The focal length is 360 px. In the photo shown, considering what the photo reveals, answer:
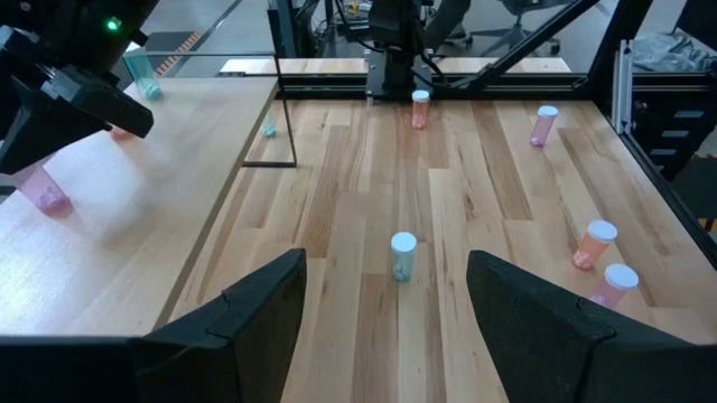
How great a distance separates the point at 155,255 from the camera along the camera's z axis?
0.26 meters

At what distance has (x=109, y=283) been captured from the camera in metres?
0.25

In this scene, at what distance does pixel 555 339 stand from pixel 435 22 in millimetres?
603

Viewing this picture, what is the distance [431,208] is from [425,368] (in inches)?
8.41

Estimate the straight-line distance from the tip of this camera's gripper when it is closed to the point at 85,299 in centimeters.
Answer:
23.8

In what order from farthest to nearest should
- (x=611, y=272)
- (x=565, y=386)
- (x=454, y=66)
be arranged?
1. (x=454, y=66)
2. (x=611, y=272)
3. (x=565, y=386)

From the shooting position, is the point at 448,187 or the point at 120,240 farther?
the point at 448,187

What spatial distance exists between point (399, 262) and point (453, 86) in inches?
16.43

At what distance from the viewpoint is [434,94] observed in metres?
0.68

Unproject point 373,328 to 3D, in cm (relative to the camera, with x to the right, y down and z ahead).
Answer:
(1.3, 12.9, 37.6)

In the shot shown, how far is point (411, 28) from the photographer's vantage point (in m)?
0.60

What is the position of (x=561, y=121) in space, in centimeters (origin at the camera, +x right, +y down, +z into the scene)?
(34.8, -14.4, 62.5)

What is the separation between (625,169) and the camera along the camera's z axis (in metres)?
0.53

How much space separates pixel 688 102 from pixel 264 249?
771 mm

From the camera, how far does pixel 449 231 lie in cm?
46.4

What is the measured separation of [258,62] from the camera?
32.61 inches

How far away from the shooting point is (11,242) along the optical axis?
27.9cm

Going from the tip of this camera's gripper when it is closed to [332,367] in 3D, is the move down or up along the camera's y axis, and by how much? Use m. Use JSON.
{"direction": "down", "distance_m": 0.139}

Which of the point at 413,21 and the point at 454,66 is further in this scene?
the point at 454,66

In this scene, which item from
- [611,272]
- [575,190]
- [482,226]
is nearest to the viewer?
[611,272]

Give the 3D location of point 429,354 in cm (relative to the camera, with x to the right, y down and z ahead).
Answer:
(6.7, 14.7, 35.5)

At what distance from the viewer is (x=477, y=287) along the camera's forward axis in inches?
3.89

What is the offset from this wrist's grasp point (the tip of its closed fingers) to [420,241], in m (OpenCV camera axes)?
(0.064, 0.027, 0.345)

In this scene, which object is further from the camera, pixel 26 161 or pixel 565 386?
pixel 26 161

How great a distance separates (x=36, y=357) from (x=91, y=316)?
251 mm

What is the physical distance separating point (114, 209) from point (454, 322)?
33.3 centimetres

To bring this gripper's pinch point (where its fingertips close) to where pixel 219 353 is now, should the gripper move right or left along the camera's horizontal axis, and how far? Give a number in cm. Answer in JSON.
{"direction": "left", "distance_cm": 3.1}
